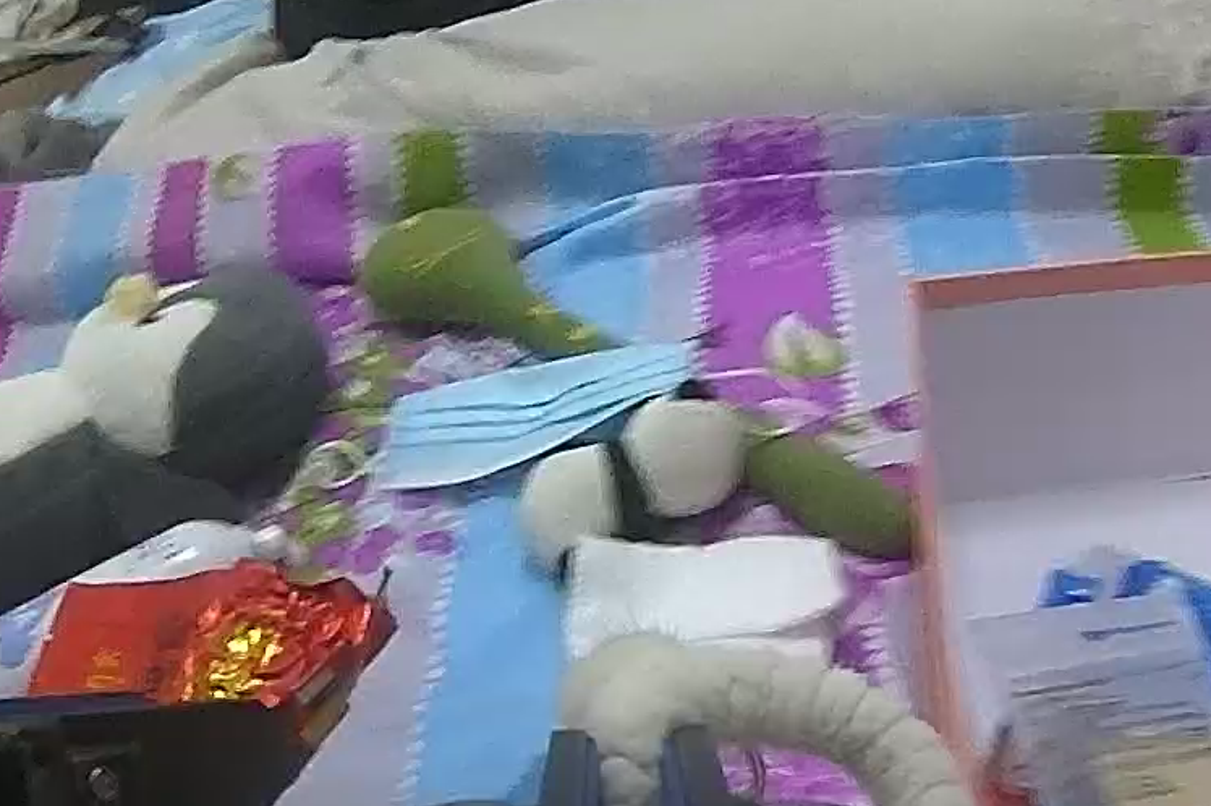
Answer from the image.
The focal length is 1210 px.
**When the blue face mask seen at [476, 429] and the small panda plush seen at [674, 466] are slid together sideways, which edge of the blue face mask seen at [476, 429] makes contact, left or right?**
right

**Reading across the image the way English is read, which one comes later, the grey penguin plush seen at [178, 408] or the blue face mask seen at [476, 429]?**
the blue face mask

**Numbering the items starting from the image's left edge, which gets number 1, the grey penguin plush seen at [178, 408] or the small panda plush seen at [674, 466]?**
the grey penguin plush

